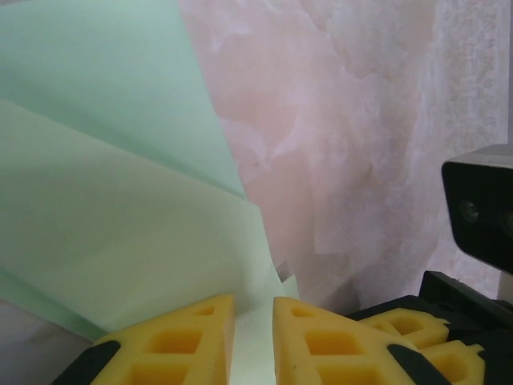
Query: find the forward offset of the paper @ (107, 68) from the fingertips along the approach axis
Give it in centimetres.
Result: 0.7 centimetres.
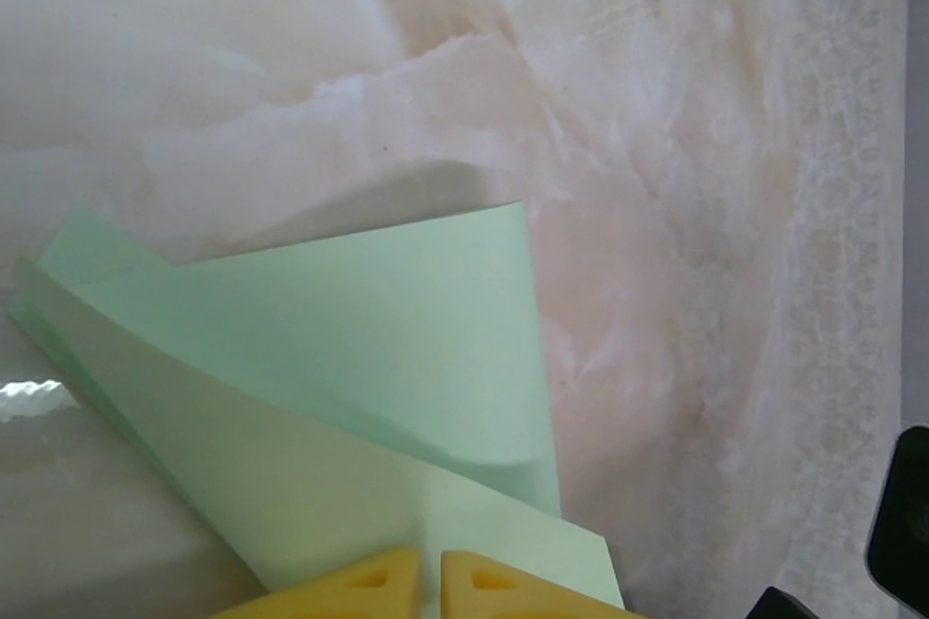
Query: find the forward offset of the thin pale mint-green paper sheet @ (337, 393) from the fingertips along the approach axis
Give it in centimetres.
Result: 1.1 centimetres.
